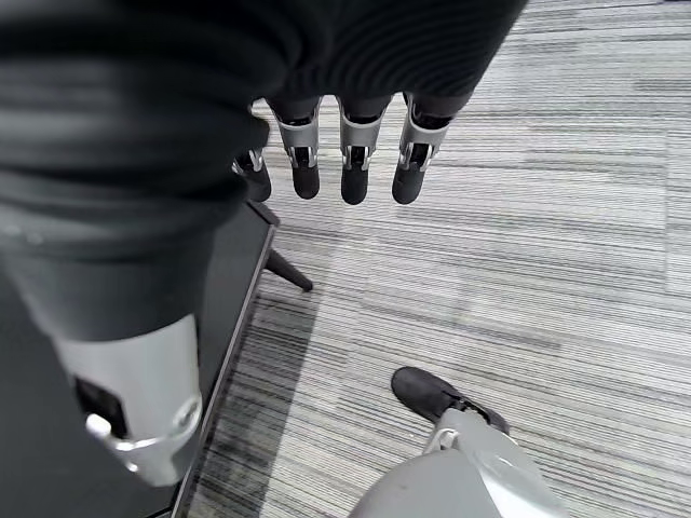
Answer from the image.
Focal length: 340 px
Question: How far does the surface at (419, 484) lie from the point of view of this shot?
Options: 24.8 cm | 16.7 cm
Answer: 16.7 cm

Question: What is the depth value of the surface at (157, 427)?
Options: 14.9 cm | 24.9 cm | 8.9 cm
Answer: 8.9 cm

Question: Find the depth of the surface at (593, 83).
Options: 64.5 cm | 32.0 cm
Answer: 64.5 cm

Question: Give me the depth of the surface at (542, 411).
Options: 51.7 cm | 20.9 cm | 32.9 cm | 13.3 cm
Answer: 51.7 cm

